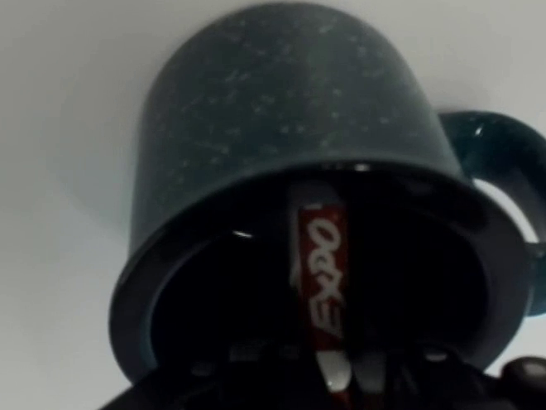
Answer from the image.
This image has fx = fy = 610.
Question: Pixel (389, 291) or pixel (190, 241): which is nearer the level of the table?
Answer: pixel (389, 291)

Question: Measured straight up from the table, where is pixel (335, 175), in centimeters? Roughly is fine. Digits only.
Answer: 9

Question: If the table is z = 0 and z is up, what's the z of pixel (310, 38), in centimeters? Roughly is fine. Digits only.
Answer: 3

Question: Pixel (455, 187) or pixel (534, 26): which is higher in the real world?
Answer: pixel (455, 187)

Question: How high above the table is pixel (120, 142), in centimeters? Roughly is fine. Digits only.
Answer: 0

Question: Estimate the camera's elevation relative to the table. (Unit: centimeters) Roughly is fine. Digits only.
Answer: 18

